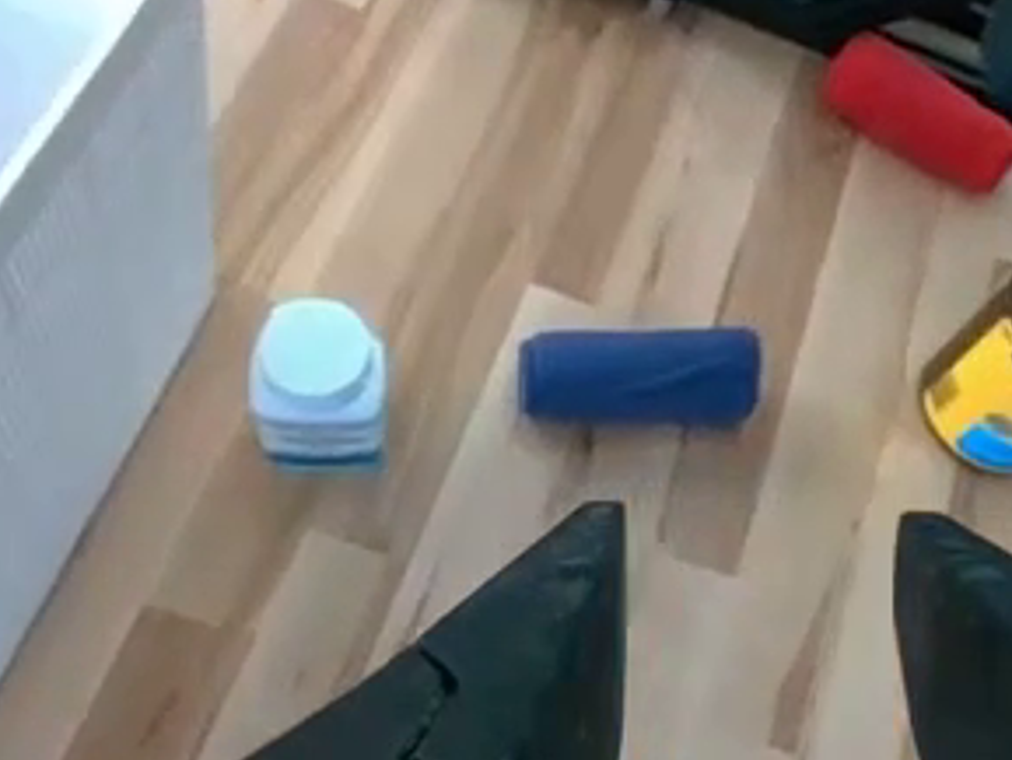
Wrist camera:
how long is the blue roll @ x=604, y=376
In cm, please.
10.6 centimeters

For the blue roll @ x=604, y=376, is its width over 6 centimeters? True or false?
False

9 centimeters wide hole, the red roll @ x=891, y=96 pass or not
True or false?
True

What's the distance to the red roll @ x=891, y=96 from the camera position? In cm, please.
59.6 centimeters

